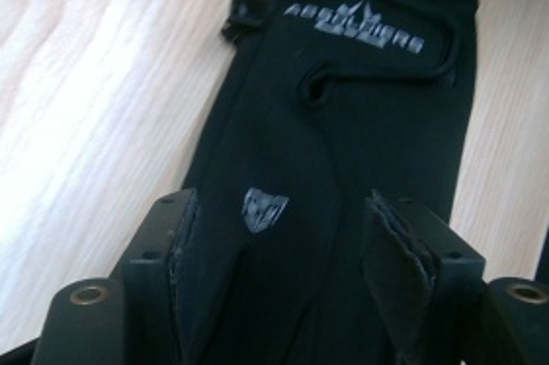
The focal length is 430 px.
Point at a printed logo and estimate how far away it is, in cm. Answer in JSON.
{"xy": [262, 207], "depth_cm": 15.0}
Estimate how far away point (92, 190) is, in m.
0.162
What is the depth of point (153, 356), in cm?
8.2
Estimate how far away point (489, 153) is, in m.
0.188
